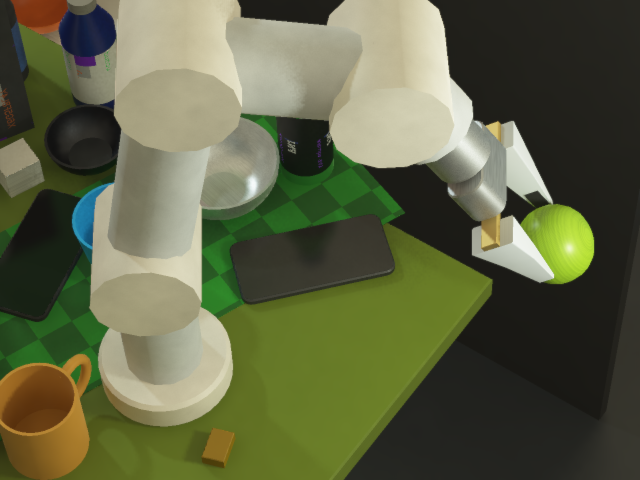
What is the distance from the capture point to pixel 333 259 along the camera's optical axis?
183.7cm

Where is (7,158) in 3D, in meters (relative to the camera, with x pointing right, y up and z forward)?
(-0.326, 0.085, 1.896)

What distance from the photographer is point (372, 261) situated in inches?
72.22

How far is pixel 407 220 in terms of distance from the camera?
8.122 ft

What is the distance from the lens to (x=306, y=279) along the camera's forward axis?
1.82 metres

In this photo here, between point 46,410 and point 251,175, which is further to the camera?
point 251,175

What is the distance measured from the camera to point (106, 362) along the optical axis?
174.0cm

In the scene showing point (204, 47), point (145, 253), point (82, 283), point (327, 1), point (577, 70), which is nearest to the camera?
point (204, 47)

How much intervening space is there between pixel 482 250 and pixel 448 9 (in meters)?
0.63

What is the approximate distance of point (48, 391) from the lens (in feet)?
5.65

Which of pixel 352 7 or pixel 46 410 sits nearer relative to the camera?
pixel 352 7

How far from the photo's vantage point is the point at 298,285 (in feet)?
5.97

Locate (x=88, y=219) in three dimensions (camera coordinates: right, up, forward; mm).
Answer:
(-231, 20, 1811)

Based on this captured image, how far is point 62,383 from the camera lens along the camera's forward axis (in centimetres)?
170.0

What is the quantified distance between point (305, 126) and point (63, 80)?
1.075ft

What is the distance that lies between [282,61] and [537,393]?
1.26 m

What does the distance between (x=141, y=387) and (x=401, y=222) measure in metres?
0.83

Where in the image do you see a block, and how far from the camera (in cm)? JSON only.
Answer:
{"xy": [218, 448], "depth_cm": 170.5}
